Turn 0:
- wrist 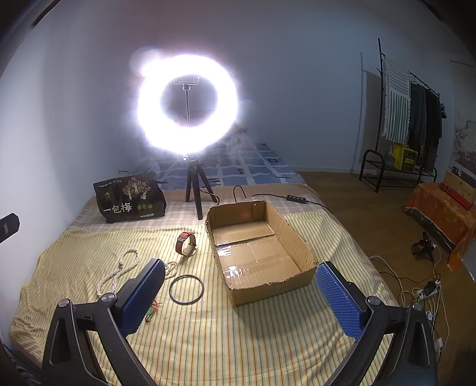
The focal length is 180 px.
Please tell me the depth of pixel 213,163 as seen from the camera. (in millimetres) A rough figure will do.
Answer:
1078 millimetres
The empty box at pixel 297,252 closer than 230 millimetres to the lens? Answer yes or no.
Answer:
no
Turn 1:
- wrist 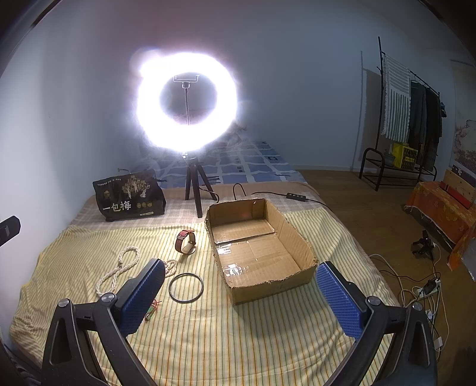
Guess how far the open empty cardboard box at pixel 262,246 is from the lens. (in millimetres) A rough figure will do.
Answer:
420 millimetres
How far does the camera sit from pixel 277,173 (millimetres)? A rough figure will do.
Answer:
909 millimetres
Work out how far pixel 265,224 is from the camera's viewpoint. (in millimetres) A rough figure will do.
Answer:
492 millimetres
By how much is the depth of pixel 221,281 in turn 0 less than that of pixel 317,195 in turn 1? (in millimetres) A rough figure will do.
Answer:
334 millimetres
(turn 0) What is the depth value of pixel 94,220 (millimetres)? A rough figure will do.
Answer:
514 millimetres
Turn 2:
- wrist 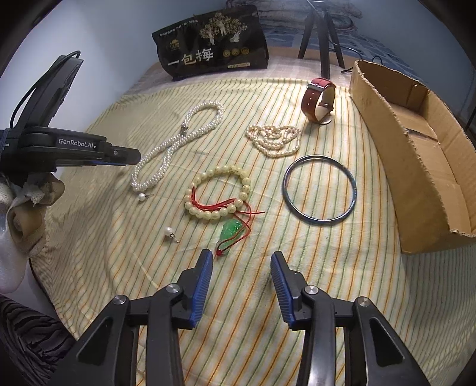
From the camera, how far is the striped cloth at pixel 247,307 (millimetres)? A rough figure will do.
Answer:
121 millimetres
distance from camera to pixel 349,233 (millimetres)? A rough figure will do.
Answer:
129 millimetres
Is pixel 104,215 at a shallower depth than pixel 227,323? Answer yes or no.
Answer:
no
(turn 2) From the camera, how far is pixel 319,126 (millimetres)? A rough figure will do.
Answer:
186 millimetres
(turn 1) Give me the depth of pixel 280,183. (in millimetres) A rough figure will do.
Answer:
753 millimetres
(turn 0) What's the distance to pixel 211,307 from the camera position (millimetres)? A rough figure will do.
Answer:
290 millimetres
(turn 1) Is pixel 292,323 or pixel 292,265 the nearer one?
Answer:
pixel 292,323
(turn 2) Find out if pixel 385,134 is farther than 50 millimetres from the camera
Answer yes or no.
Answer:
yes
